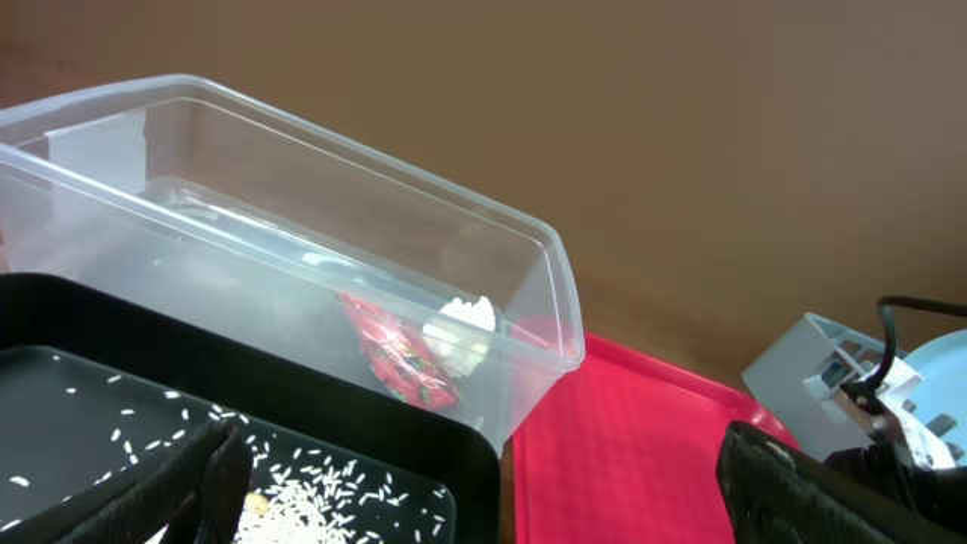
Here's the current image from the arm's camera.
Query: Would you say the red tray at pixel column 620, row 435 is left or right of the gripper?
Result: right
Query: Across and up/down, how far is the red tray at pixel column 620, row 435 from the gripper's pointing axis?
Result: Move 10.8 centimeters right and 21.5 centimeters down.
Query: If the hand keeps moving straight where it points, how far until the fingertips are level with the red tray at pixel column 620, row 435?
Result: 22.2 centimeters along the approach axis.
